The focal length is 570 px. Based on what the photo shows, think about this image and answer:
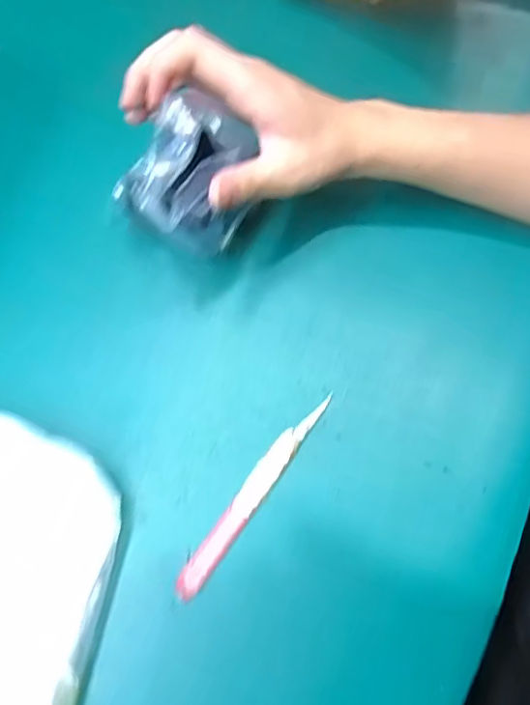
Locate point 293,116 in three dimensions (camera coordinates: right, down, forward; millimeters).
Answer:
(16, -136, 325)

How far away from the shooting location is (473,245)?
15.92 inches

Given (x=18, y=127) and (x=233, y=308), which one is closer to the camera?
(x=233, y=308)

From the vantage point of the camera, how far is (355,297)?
39.6 centimetres

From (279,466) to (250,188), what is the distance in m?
0.169

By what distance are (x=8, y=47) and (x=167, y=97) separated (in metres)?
0.249

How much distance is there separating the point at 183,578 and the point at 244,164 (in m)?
0.247

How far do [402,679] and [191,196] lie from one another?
0.306m

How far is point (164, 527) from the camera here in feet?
1.141

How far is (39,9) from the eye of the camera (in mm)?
472

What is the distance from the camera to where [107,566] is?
0.335 m

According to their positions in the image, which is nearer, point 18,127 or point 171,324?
point 171,324

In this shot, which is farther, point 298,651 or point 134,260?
point 134,260

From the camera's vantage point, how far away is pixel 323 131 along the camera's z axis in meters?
0.333

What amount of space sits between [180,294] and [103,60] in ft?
0.806

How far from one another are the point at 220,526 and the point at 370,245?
21.8 cm

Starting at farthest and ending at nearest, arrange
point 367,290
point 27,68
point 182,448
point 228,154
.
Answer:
point 27,68, point 367,290, point 182,448, point 228,154

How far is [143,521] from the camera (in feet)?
1.144

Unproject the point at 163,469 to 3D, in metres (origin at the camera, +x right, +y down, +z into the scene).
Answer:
(-0.064, 0.074, 0.356)

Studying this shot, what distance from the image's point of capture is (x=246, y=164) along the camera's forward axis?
0.324 metres

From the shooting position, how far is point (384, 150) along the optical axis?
13.75 inches

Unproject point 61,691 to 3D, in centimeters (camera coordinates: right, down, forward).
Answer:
(-11.2, 18.7, 31.2)

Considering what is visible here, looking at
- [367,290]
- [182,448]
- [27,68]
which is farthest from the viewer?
[27,68]
